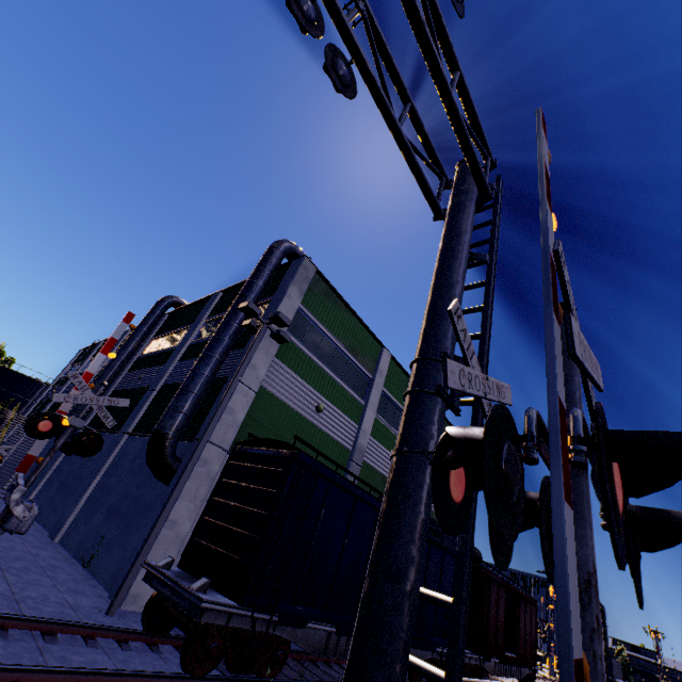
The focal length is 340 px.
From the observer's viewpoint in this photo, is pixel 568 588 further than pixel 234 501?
No

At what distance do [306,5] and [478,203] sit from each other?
11.4ft

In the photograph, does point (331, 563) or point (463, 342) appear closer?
point (463, 342)

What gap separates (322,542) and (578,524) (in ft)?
28.0

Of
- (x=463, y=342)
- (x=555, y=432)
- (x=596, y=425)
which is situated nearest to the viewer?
(x=596, y=425)

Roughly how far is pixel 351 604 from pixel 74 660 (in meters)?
6.43

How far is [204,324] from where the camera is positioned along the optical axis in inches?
835

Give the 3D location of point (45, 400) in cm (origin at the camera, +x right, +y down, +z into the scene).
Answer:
(-3146, 629, 3628)

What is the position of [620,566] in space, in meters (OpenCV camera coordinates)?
(1.20, 0.96, 1.46)

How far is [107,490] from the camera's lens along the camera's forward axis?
14961 mm

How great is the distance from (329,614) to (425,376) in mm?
8765

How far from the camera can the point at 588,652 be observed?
174 cm

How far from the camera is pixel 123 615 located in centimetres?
917

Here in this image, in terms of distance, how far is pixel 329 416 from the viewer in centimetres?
1752

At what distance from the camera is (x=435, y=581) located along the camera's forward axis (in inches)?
526

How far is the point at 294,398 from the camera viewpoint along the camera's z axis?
15.9 metres

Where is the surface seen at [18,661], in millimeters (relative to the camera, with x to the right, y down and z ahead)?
(-5229, 5194, 5531)

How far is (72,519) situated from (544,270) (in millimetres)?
20341

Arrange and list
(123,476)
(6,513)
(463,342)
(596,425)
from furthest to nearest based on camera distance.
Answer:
(123,476) > (6,513) > (463,342) > (596,425)

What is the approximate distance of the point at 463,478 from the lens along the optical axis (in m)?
2.47

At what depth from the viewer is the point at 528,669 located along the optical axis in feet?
67.3

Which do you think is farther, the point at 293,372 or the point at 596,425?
the point at 293,372

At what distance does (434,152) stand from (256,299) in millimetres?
11499
